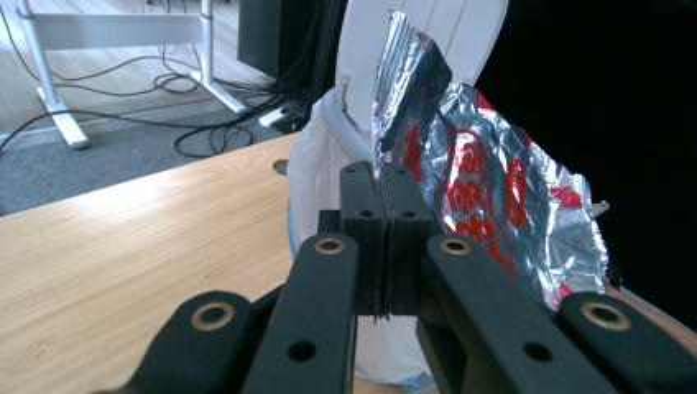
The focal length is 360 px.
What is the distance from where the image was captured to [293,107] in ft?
6.642

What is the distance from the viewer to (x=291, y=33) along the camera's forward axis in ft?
5.890

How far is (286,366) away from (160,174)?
0.564m

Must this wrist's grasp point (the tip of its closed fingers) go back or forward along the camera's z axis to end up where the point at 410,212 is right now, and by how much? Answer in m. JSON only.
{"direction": "back", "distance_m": 0.019}

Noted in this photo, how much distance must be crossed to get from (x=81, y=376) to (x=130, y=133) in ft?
4.993

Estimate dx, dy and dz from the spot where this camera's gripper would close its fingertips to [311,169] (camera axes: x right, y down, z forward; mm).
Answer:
(-37, -19, 200)

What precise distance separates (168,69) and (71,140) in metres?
0.875

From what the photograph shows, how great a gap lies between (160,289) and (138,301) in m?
0.023

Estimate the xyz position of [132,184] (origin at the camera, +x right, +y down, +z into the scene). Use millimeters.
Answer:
(-310, -18, 509)

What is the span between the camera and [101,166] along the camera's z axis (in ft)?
4.528

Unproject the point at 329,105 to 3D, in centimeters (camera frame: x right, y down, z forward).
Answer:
(-1.5, -7.4, 29.0)

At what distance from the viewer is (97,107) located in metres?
1.663

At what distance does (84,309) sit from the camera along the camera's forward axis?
0.363m

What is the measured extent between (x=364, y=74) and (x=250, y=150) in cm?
39.6

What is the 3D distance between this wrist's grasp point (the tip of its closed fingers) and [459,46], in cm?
27.1

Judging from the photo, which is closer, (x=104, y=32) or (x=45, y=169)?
(x=45, y=169)

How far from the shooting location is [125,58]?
208.9cm

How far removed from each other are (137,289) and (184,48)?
238.7 cm

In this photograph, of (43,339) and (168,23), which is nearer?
(43,339)

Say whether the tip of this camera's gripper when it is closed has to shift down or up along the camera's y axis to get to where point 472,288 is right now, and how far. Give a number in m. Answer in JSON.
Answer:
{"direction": "down", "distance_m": 0.021}

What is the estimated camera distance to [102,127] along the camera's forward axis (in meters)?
1.562

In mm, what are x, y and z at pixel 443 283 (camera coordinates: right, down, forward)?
(18, 17, 69)

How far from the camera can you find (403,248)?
3.44 inches

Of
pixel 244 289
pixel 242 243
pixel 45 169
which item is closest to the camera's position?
pixel 244 289

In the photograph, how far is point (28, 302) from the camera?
355 mm

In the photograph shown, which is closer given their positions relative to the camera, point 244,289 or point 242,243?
point 244,289

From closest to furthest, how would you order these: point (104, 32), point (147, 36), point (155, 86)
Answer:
point (104, 32) < point (147, 36) < point (155, 86)
